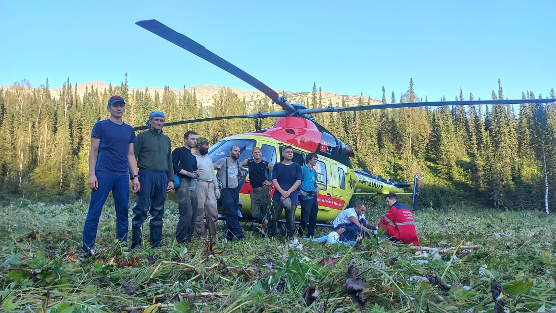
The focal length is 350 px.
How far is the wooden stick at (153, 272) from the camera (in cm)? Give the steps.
Edges: (162, 261), (145, 286)
Actual size ≈ 20.6 cm
Size in pixels = sqrt((162 - 145)^2 + (286 - 261)^2) = 30 px
Distance from the camera = focal length * actual size / size in pixels = 350 * 20.6 / 30 = 240.3 cm
